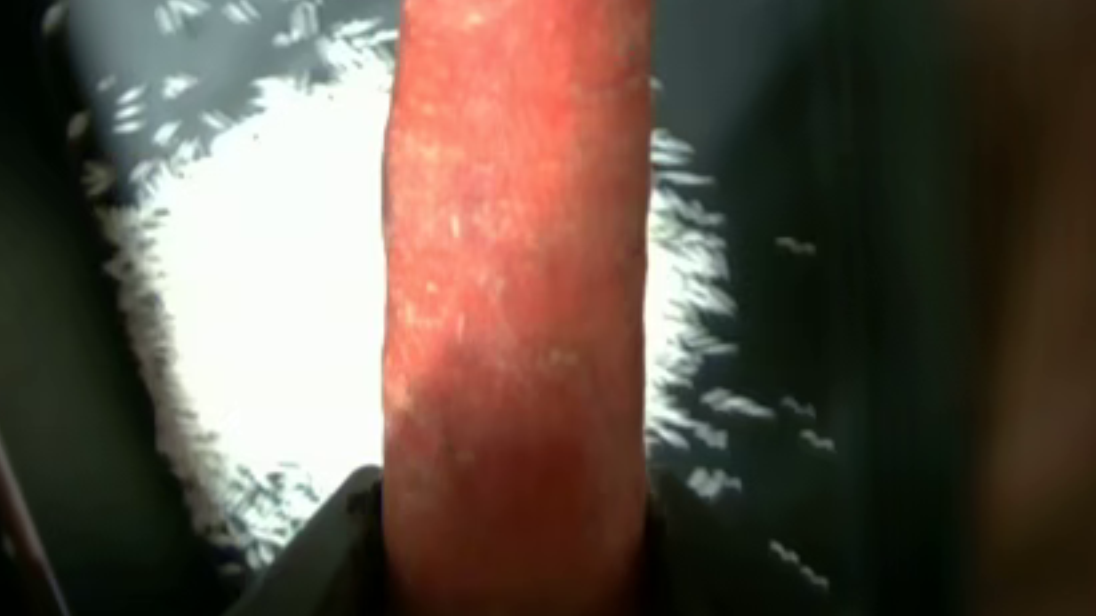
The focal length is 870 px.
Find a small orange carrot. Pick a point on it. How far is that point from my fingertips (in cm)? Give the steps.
Where the fingertips would meet: at (491, 513), depth ~ 9.5 cm
Small orange carrot: at (518, 150), depth ~ 7.0 cm
Ahead = object depth - fingertip depth = 7.0 - 9.5 = -2.5 cm
Right of the fingertips ~ 0.2 cm
Down from the fingertips ~ -3.8 cm
Straight-line distance = sqrt(ahead**2 + right**2 + down**2) = sqrt((-2.5)**2 + 0.2**2 + (-3.8)**2) = 4.6 cm
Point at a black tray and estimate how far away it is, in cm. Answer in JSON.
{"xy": [44, 44], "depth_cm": 19.0}
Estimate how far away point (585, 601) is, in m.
0.075
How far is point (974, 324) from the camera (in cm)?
18.6
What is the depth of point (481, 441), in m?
0.074
